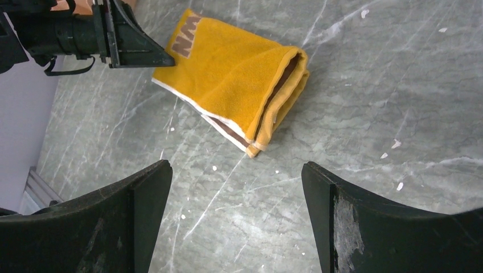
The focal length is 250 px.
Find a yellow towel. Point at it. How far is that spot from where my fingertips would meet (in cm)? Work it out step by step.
Where the fingertips would meet: pixel (236, 166), depth ≈ 14.9 cm
Yellow towel: pixel (238, 75), depth ≈ 30.7 cm
Ahead = object depth - fingertip depth = 30.7 - 14.9 = 15.8 cm
Right of the fingertips ≈ -0.3 cm
Down from the fingertips ≈ -9.3 cm
Straight-line distance = √(ahead² + right² + down²) = √(15.8² + (-0.3)² + (-9.3)²) = 18.3 cm
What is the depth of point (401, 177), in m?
0.234
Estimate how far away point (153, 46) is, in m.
0.367
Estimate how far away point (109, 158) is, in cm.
50.4
